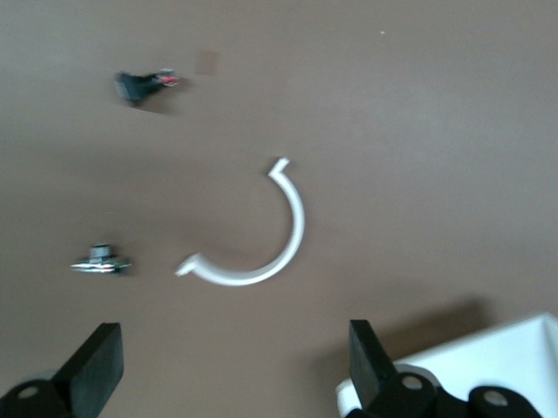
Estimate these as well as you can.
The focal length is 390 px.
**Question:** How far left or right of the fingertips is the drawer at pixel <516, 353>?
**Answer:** 29.9cm to the right

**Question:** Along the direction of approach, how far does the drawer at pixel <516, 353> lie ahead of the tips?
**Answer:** 25.5cm

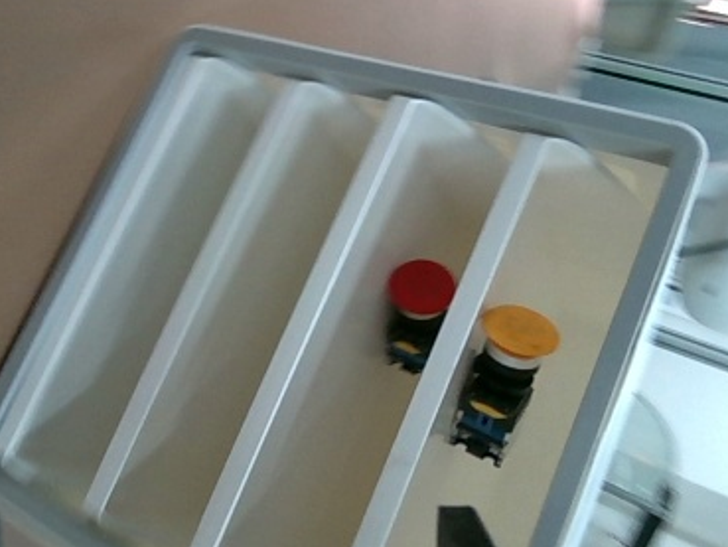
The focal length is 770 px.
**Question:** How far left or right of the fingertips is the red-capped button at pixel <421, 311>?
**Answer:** 9.3cm to the right

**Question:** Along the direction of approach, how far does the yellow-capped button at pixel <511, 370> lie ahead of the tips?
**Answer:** 19.0cm

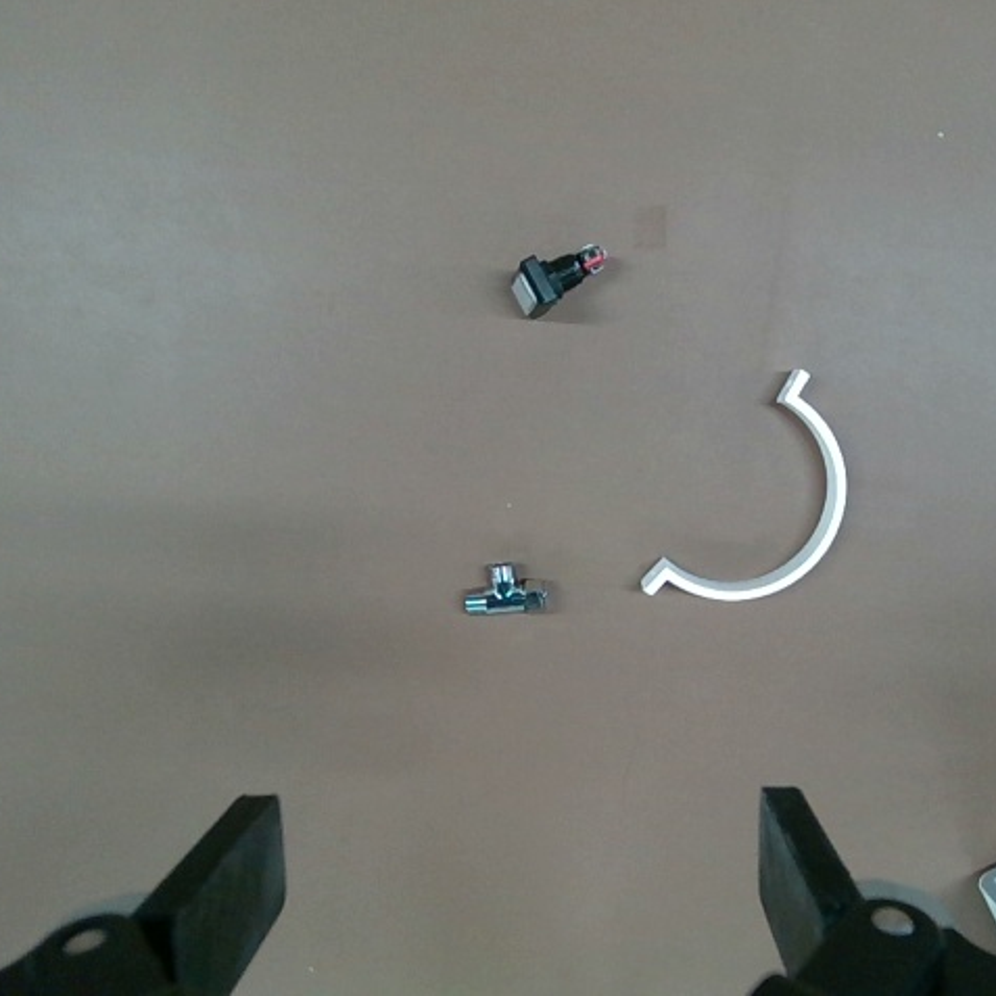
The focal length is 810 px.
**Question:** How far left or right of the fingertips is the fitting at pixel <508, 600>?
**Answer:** 4.0cm to the left

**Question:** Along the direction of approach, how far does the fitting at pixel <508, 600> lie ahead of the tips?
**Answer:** 42.9cm

